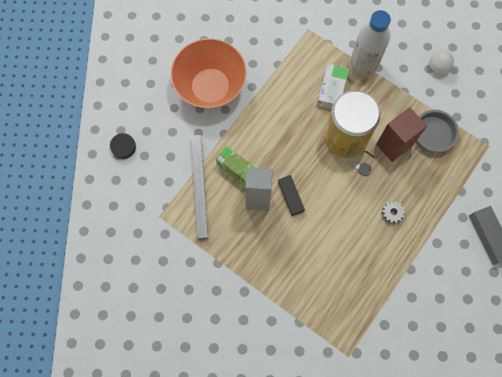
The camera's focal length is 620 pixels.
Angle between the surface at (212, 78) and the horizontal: 0°
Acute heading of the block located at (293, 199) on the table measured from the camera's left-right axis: 69°
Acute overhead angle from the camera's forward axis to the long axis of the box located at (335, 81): 16°
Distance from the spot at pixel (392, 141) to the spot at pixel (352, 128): 86 millimetres
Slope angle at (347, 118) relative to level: 0°
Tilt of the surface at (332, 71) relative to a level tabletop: 0°
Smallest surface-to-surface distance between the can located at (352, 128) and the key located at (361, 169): 5 millimetres
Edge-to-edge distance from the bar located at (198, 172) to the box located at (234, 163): 23 millimetres
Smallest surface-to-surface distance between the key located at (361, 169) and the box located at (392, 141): 33 millimetres
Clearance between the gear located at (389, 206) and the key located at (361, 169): 55 millimetres
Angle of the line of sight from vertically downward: 16°
